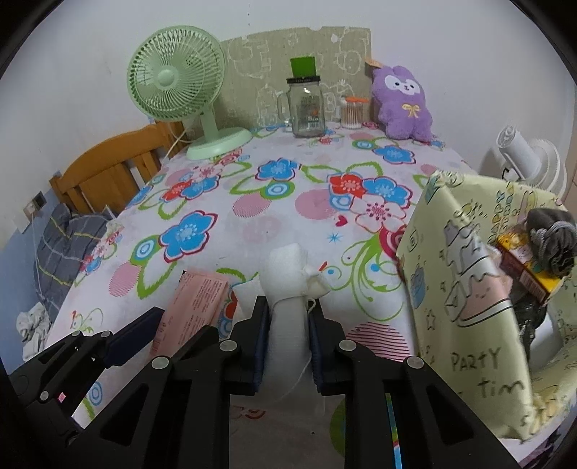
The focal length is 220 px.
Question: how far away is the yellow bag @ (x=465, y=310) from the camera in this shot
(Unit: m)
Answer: 0.076 m.

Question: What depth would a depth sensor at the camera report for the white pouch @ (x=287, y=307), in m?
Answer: 0.099 m.

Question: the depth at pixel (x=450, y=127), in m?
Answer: 0.468 m.

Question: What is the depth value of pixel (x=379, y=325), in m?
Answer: 0.156 m.

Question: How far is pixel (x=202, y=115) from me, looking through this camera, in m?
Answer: 0.430 m.

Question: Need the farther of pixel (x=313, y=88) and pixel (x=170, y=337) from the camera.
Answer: Pixel (x=313, y=88).

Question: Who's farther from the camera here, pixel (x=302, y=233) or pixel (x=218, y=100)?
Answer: Pixel (x=218, y=100).

